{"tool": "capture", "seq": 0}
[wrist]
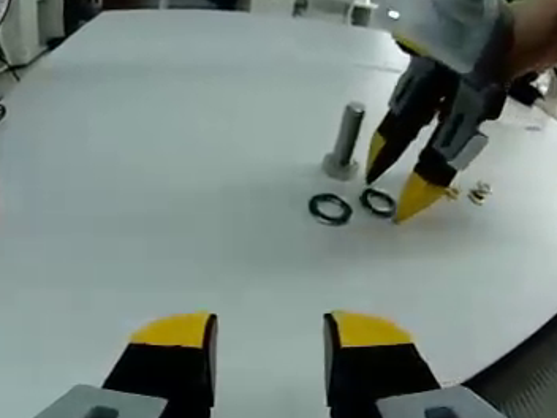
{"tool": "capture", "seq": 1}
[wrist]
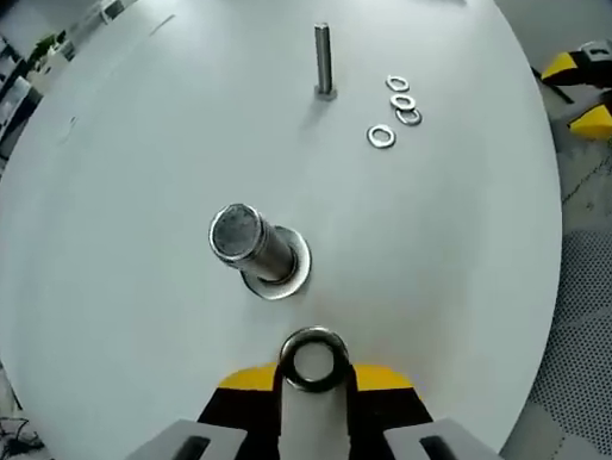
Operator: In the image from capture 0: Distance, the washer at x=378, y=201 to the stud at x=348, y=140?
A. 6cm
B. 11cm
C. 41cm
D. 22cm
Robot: A.
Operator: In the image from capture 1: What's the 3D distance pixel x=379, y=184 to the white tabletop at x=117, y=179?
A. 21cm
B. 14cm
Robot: A.
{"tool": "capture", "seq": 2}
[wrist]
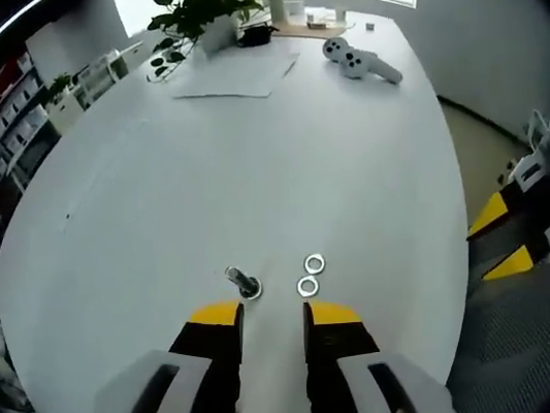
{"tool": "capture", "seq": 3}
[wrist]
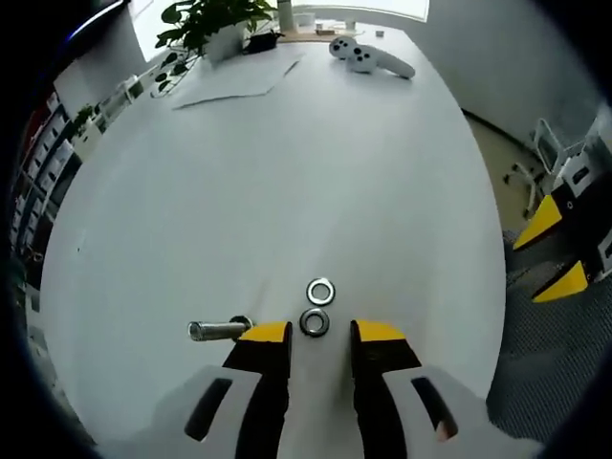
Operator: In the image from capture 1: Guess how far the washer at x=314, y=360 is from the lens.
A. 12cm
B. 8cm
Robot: A.
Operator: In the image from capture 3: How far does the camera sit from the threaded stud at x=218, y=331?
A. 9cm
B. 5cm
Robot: A.
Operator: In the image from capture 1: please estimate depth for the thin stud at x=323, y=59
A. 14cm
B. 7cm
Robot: A.
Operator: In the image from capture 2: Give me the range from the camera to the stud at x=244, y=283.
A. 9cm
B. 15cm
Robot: B.
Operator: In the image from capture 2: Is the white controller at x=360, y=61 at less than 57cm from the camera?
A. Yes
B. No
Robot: A.
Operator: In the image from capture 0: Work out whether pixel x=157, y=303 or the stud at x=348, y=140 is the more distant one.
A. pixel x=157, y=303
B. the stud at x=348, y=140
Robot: B.
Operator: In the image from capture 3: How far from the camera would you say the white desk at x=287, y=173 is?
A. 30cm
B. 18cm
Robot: B.
